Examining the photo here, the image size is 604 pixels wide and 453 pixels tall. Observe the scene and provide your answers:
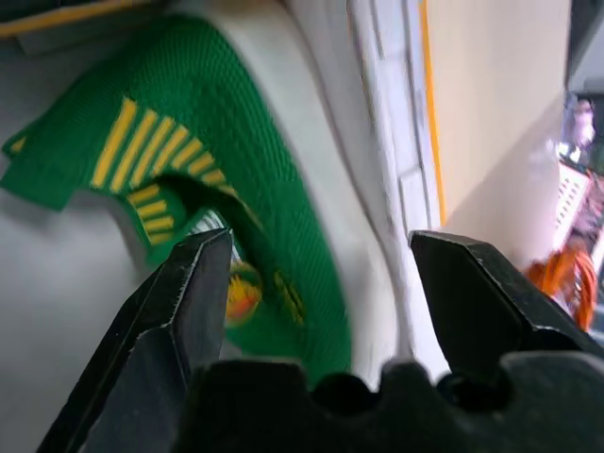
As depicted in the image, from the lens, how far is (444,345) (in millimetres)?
88

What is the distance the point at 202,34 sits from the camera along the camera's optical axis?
9.8 cm

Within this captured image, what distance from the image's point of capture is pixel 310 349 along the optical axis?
11.7cm

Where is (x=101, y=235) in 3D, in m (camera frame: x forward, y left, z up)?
(0.111, 0.059, -0.003)

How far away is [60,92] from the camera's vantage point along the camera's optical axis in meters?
0.099

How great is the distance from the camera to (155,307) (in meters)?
0.066

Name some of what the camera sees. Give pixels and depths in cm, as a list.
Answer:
- shoe (236, 179): 10.4 cm

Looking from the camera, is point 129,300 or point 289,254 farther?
point 289,254

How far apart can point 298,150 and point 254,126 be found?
0.54 inches

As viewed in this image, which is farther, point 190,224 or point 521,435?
point 190,224

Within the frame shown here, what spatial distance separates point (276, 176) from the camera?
0.101 metres

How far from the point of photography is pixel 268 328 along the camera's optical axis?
0.401 feet

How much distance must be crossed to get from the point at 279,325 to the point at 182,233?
0.042 m

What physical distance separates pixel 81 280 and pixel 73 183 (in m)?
0.032

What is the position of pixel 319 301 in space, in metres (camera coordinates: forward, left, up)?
(0.113, -0.007, -0.023)

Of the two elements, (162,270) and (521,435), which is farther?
(162,270)

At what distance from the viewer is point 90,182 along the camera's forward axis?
3.63 inches

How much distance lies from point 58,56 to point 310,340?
10.6 centimetres
